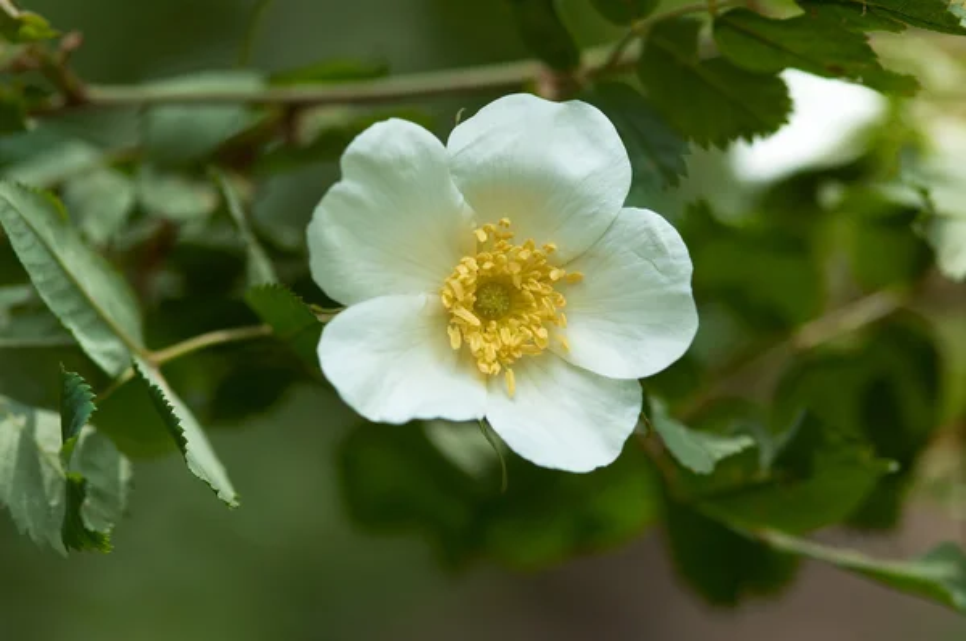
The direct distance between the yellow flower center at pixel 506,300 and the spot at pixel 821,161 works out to four inches.
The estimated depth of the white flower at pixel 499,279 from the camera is eight inches.
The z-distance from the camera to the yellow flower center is eight inches.
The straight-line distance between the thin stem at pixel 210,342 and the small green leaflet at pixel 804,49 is three inches.
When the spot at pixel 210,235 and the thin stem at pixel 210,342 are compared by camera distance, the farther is the spot at pixel 210,235.
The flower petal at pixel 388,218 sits eight inches from the camera.
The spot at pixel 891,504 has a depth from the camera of eleven inches.
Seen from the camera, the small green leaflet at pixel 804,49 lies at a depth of eight inches.
